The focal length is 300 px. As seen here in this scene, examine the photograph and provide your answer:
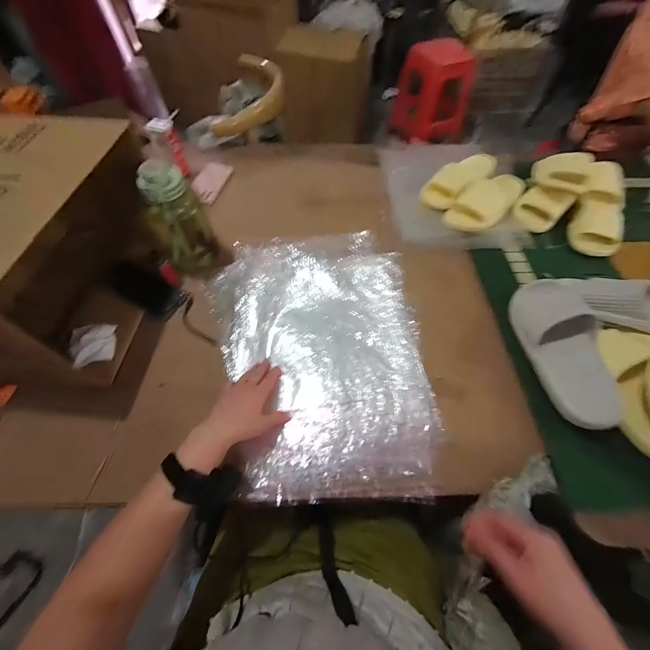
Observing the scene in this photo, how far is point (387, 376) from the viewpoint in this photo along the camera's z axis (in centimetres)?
53.7

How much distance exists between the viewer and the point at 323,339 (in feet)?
1.91

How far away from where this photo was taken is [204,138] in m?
0.96

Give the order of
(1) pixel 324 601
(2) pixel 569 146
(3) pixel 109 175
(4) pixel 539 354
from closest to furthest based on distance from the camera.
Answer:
1. (1) pixel 324 601
2. (4) pixel 539 354
3. (3) pixel 109 175
4. (2) pixel 569 146

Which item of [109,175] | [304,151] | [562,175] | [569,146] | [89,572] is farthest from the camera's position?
[569,146]

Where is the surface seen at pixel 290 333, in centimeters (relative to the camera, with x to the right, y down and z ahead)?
(-6.7, 1.7, 59.6)

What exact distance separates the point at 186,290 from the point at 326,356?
0.36 m

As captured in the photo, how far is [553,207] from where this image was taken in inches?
30.51

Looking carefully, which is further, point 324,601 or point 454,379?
point 454,379

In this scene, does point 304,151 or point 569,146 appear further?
point 569,146

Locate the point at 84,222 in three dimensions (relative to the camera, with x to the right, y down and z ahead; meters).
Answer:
(-0.501, -0.213, 0.629)

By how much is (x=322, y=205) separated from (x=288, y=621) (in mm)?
770

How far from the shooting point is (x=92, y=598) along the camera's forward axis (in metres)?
0.30

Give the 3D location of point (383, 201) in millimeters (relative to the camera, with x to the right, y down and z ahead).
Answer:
(157, -328, 806)

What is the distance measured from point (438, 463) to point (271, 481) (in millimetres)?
266

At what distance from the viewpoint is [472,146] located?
0.98 meters

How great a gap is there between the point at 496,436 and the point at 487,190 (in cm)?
61.6

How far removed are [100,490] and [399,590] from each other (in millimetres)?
507

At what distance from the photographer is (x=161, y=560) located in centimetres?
34.9

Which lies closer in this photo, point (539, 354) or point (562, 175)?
point (539, 354)

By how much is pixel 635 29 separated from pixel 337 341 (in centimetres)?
140.9

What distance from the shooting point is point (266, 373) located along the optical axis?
0.54m

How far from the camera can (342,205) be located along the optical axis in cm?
78.5
